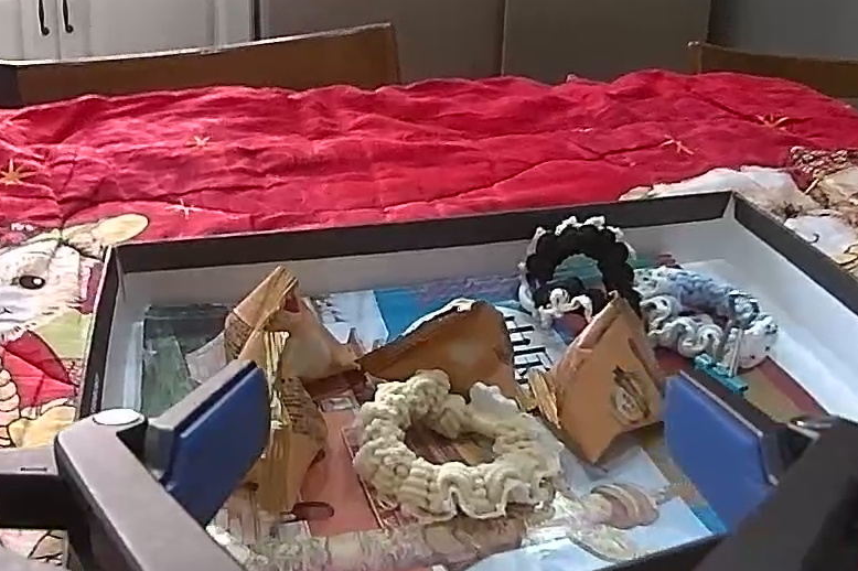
Q: How far into the scene is the cream crocheted scrunchie at (526, 460), counting from the camera? Answer in a sentence.
A: It's 10.3 inches away.
Q: Grasp planning: width of the cream crocheted scrunchie at (526, 460)? Tell me briefly.
A: 2.7 inches
